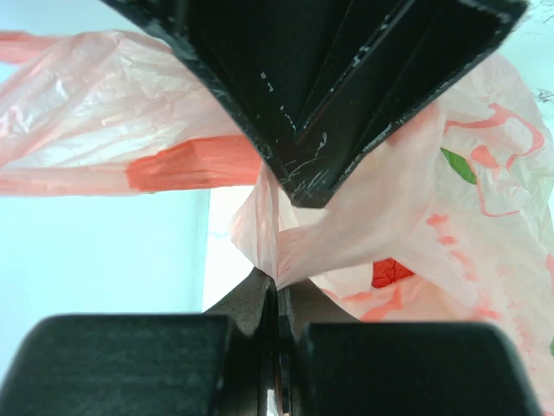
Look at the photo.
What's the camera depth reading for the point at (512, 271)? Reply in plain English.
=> Estimated at 29.9 cm.
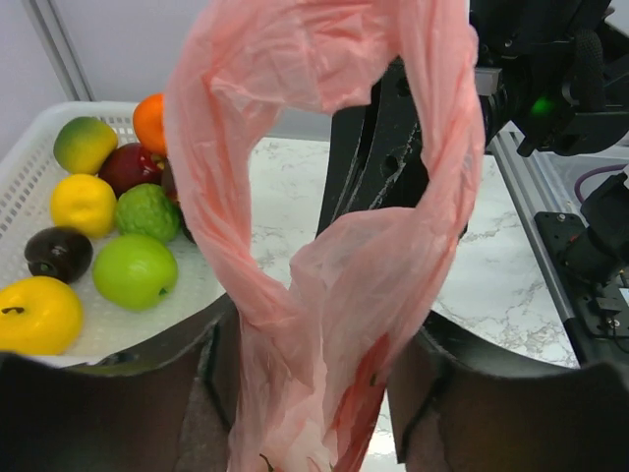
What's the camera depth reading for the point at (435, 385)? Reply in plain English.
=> Estimated at 7.6 cm.
